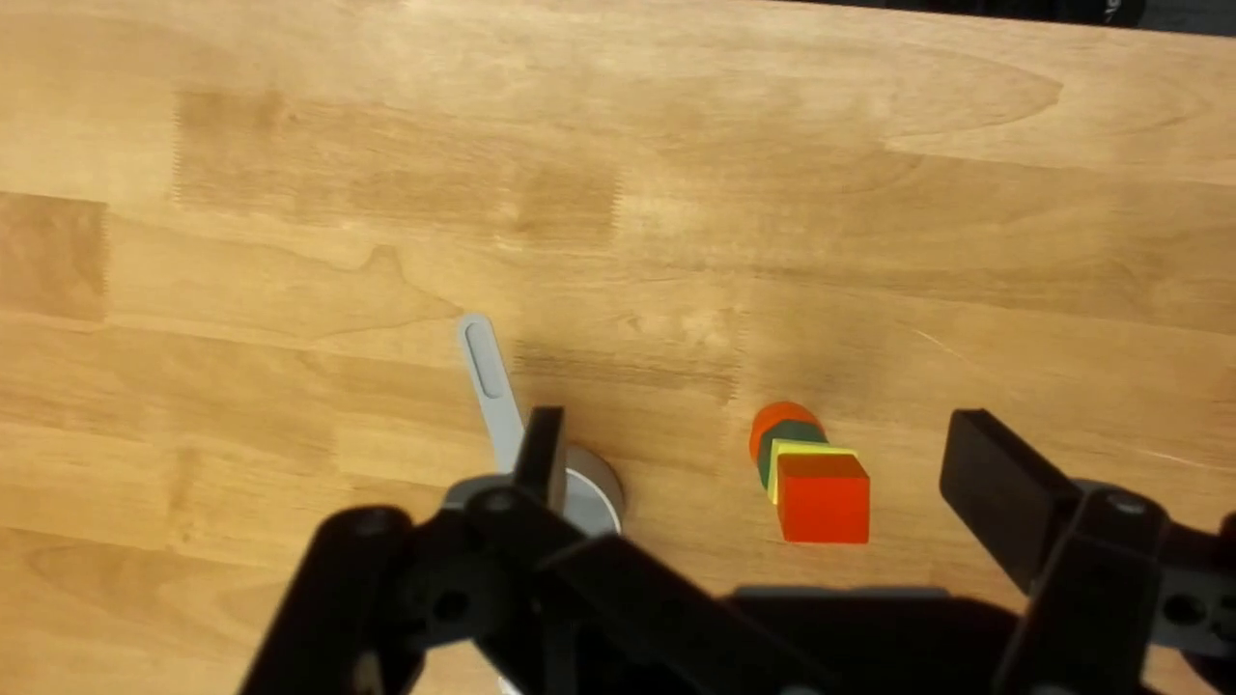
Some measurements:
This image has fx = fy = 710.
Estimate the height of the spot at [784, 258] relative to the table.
0 mm.
